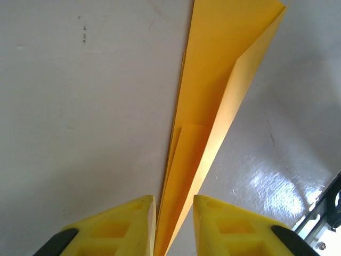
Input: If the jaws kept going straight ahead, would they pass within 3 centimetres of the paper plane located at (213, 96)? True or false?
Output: False.
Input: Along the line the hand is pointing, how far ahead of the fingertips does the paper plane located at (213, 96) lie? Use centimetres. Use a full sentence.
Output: Counting only the direction the gripper points, the paper plane located at (213, 96) is ahead of the jaw tips by 5.9 centimetres.
